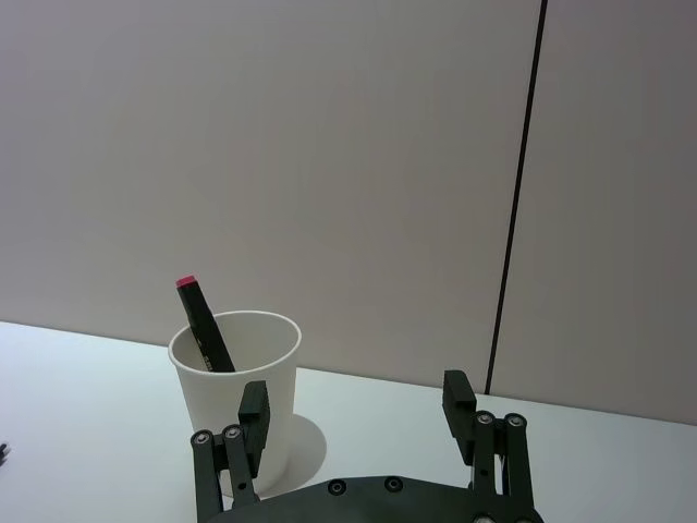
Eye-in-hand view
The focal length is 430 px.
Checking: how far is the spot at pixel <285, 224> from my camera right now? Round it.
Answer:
0.41 metres
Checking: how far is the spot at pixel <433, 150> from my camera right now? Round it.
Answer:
0.35 metres
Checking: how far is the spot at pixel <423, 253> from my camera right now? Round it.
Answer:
0.39 metres
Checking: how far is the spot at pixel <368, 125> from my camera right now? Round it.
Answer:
0.36 metres
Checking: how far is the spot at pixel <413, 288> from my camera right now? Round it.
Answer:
0.40 metres
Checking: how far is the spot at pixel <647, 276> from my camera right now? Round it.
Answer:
0.35 metres
